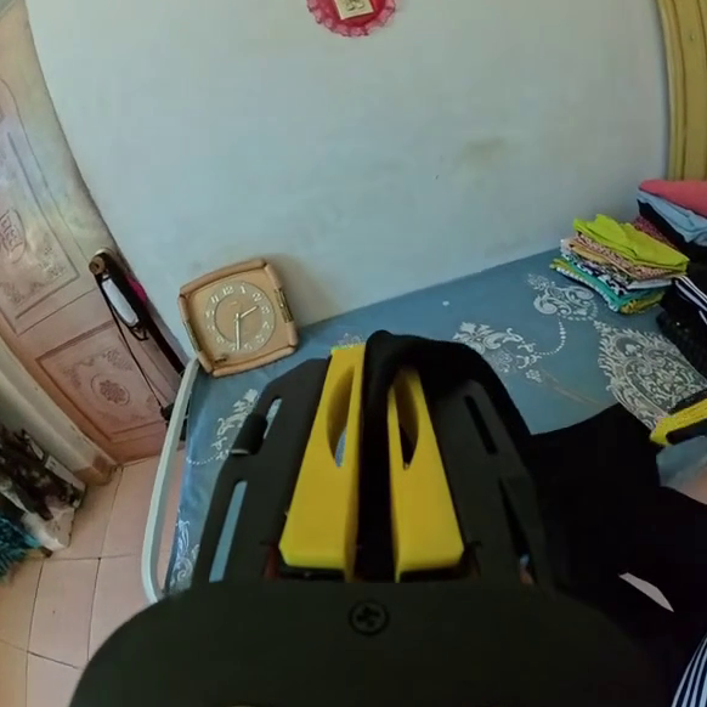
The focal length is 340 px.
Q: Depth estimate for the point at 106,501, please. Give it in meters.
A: 1.719
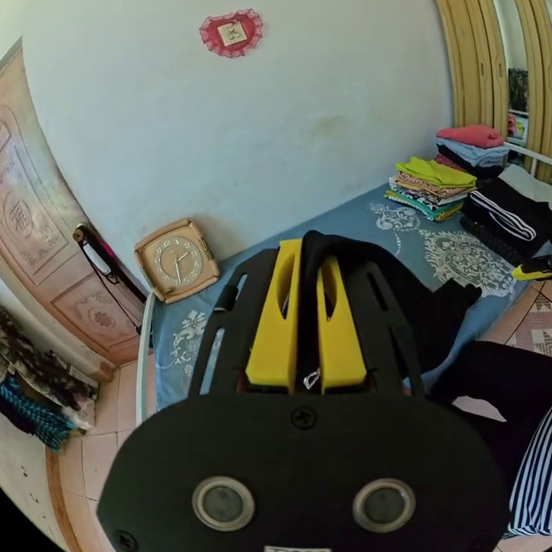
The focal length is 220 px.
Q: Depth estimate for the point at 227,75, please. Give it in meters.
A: 0.775
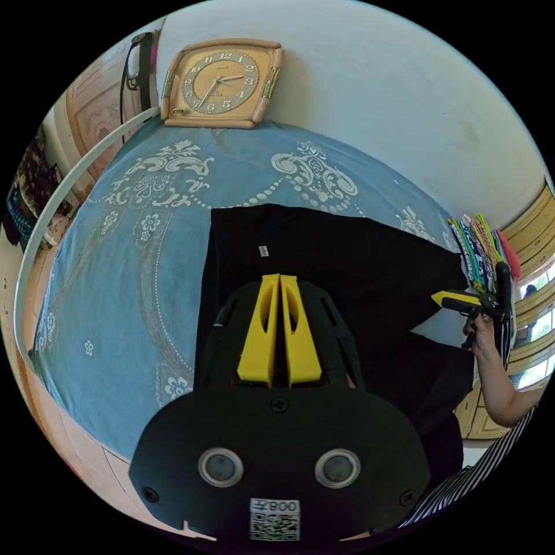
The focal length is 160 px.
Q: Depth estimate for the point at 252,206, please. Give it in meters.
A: 0.287
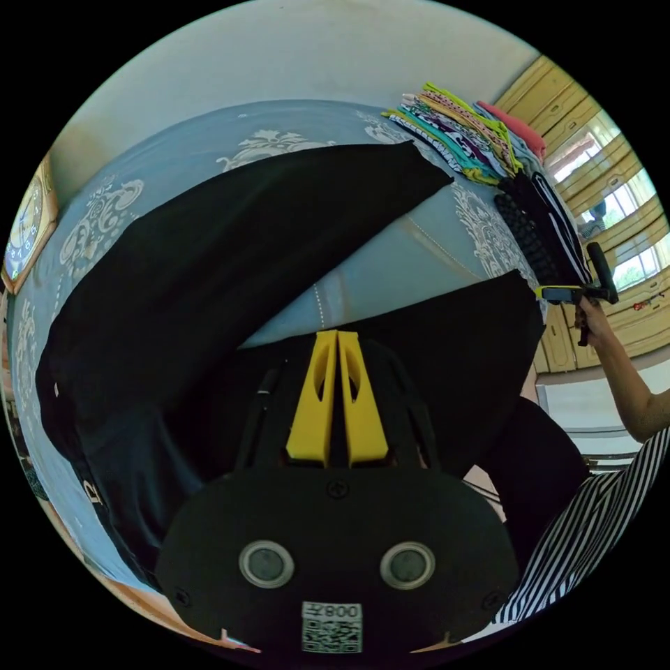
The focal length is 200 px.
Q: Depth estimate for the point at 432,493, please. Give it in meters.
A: 0.043
